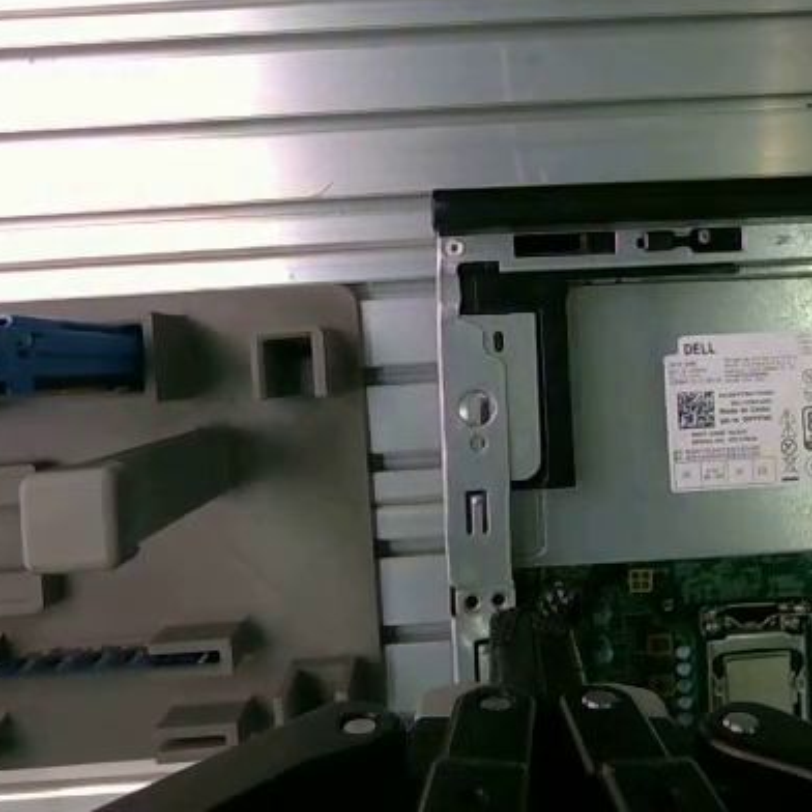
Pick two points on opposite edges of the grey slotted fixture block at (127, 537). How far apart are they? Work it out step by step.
True size ≈ 20.7 cm
Edge pixels: (112, 300), (141, 757)
Apparent size = √((141 − 112)² + (757 − 300)²) = 458 px
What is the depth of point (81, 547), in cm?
23.2
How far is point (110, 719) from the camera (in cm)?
36.5
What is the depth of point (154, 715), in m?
0.365
